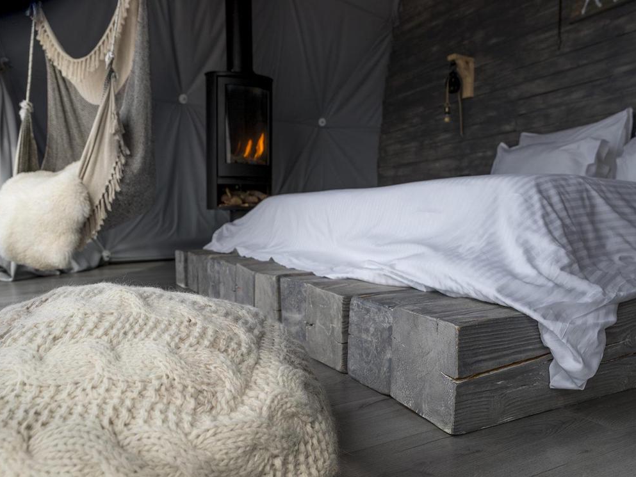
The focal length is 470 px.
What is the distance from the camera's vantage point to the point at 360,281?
4.73 ft

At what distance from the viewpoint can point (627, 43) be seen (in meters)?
2.66

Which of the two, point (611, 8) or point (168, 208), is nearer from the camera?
point (611, 8)

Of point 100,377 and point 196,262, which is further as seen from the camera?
point 196,262

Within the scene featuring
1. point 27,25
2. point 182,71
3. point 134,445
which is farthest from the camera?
point 182,71

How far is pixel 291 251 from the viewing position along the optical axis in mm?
2017

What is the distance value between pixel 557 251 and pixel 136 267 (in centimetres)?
303

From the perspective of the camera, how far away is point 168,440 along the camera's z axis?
21.3 inches

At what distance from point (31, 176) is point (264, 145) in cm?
173

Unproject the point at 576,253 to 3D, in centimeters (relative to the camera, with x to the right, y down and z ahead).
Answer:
(65, 4, 118)

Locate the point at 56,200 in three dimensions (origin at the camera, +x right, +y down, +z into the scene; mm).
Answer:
(-1069, -154, 1920)

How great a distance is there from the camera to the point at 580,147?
238 centimetres

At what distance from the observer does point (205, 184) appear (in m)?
4.14

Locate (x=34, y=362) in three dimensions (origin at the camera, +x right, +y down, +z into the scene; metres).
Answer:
(-0.36, 0.16, 0.60)

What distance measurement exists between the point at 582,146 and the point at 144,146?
2.13 m

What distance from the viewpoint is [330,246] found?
1.82 m

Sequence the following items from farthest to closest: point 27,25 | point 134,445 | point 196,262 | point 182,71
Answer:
point 182,71 → point 27,25 → point 196,262 → point 134,445

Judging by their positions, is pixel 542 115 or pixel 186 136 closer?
pixel 542 115

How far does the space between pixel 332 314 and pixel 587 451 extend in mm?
644

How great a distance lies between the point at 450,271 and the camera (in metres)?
1.18

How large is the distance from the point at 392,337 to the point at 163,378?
0.61m

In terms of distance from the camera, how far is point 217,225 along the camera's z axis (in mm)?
4225

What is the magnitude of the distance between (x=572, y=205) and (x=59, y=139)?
7.70ft
